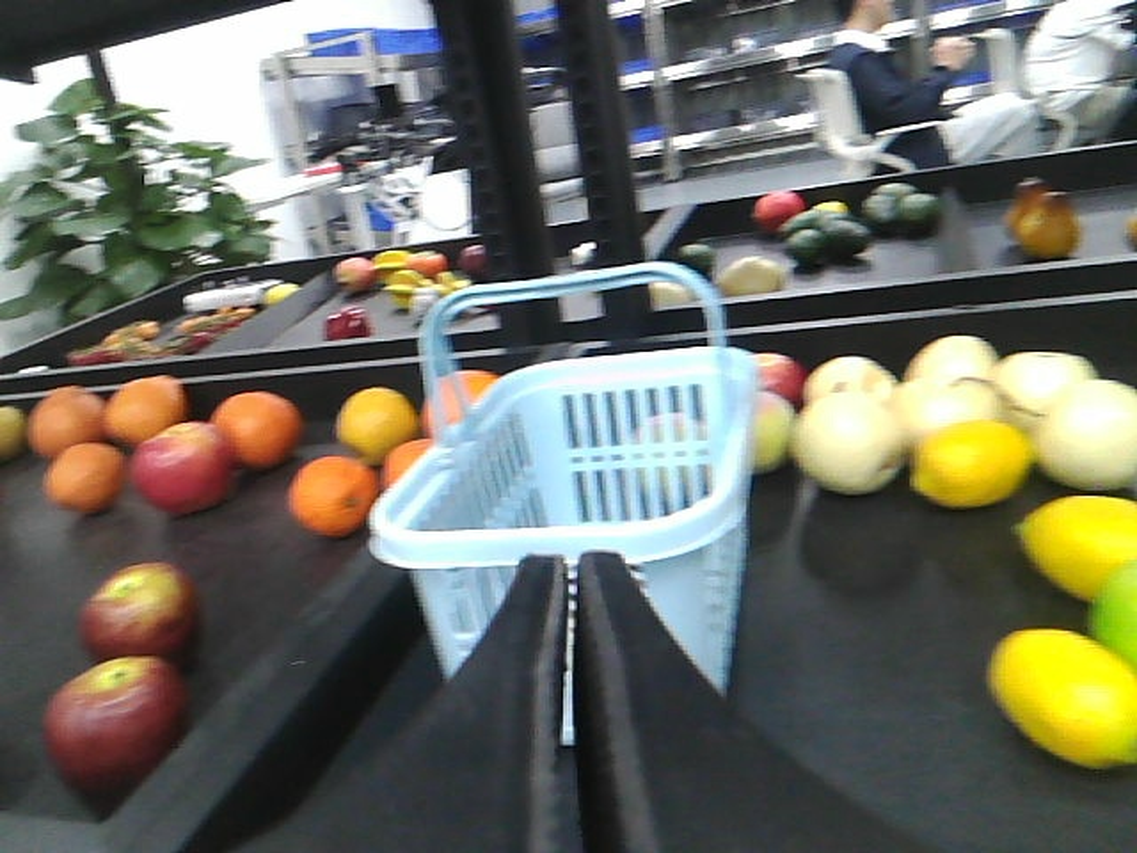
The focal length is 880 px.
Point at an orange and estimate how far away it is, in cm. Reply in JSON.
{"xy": [333, 493], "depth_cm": 78.7}
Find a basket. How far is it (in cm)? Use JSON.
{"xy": [601, 452], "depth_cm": 68.8}
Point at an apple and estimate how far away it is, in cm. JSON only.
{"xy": [116, 718], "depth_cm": 50.0}
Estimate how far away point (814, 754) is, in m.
0.47
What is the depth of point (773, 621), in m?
0.58
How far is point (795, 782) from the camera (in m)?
0.07
